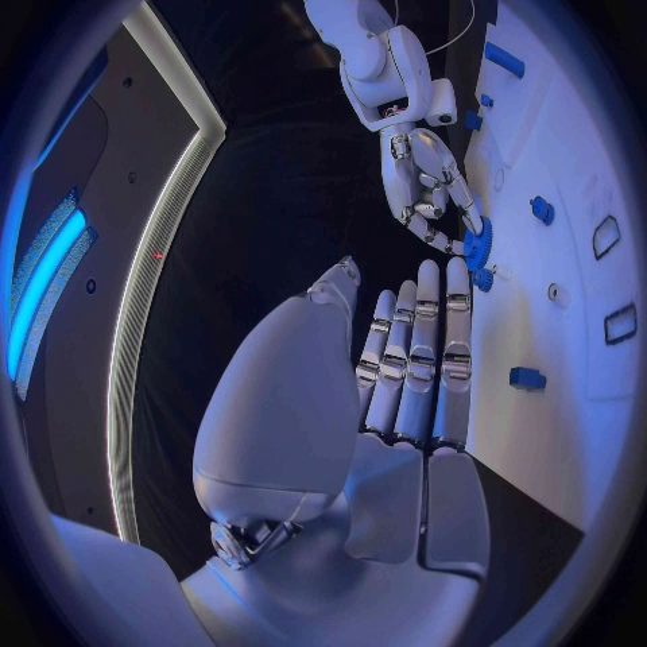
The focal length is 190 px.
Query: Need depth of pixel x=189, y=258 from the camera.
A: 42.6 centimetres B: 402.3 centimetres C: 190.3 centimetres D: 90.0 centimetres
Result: D: 90.0 centimetres
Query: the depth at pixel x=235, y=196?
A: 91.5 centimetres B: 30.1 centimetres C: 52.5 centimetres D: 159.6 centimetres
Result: A: 91.5 centimetres
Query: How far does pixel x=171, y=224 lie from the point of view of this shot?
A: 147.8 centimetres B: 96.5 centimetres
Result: B: 96.5 centimetres
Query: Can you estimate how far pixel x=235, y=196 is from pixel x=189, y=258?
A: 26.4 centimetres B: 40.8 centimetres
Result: B: 40.8 centimetres
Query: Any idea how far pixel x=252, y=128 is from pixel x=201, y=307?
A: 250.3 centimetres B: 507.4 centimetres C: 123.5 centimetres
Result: C: 123.5 centimetres
